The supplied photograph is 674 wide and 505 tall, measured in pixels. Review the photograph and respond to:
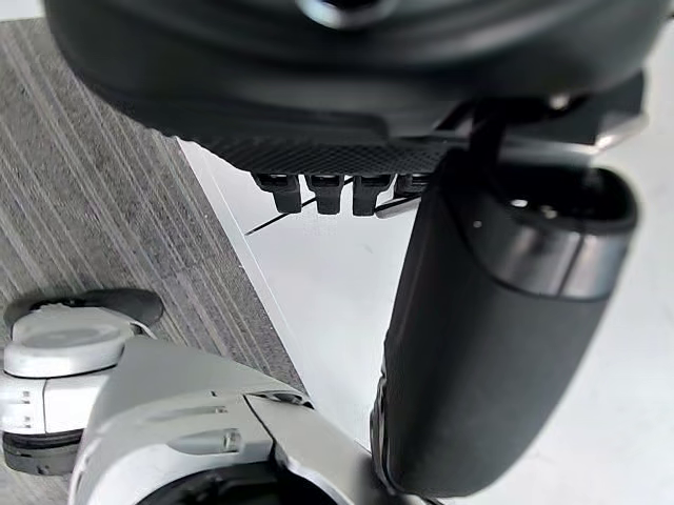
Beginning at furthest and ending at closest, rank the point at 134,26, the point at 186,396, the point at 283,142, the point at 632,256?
the point at 186,396 > the point at 632,256 > the point at 283,142 > the point at 134,26

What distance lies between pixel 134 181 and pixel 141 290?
186 millimetres

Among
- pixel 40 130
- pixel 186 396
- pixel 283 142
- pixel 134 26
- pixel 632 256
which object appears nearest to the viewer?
pixel 134 26

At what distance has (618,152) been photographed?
109mm

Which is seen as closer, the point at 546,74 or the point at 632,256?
the point at 546,74

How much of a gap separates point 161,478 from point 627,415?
204mm

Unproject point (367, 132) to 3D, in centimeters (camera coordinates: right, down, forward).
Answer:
(0.3, -2.4, 5.3)

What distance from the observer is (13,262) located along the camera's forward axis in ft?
1.45

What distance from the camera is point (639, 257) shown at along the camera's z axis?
117 mm

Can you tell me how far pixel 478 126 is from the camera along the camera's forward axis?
0.163 ft

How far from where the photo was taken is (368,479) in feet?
0.36

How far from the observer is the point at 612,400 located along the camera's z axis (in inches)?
5.98

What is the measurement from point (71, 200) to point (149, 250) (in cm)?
12.9

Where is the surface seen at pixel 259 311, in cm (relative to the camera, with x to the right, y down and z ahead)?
(-18.7, 8.5, 63.0)

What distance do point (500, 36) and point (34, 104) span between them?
694 mm

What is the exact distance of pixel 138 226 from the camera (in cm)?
52.7

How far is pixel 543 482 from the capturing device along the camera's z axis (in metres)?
0.22

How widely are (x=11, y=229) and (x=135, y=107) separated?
60.8cm

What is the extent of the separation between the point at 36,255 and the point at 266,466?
57.1cm

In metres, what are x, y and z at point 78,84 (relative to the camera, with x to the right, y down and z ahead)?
(-0.440, -0.298, 0.489)

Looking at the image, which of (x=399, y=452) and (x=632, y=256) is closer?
(x=399, y=452)

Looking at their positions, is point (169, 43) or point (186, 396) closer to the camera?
point (169, 43)

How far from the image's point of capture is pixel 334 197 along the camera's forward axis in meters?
0.14
